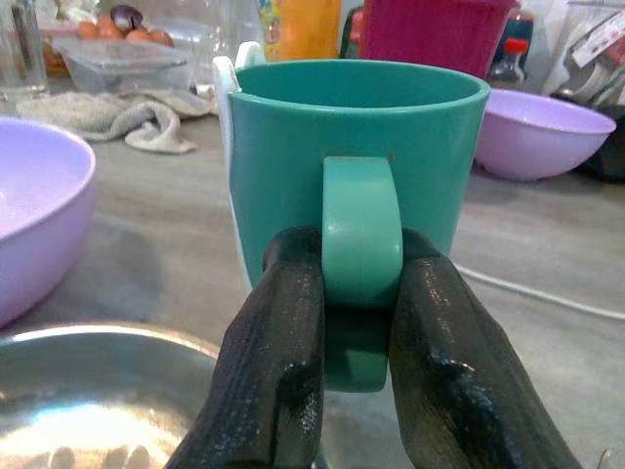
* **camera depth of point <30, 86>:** 427 mm
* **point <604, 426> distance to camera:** 151 mm
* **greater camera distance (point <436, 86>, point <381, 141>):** point <436, 86>
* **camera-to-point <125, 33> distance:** 539 mm
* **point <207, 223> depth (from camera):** 254 mm
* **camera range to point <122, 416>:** 132 mm
